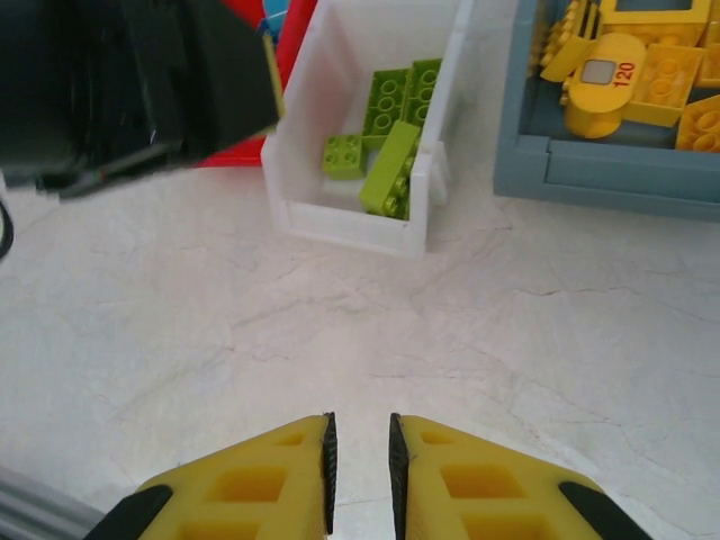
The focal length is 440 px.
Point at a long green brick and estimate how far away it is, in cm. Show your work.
Pixel: (386, 190)
Edges: (382, 215), (396, 121)
Apparent span = √((396 - 382)² + (215 - 121)²) = 95 px
Actual span ≈ 6.8 cm
Depth = focal length × actual span / apparent span = 440 × 6.8 / 95 = 31.5 cm
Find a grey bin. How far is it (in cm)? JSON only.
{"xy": [631, 171], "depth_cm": 24.9}
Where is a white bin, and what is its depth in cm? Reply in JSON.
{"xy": [356, 38], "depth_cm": 36.0}
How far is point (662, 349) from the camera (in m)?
0.27
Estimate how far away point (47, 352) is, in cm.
42.4
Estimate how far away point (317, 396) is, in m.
0.33
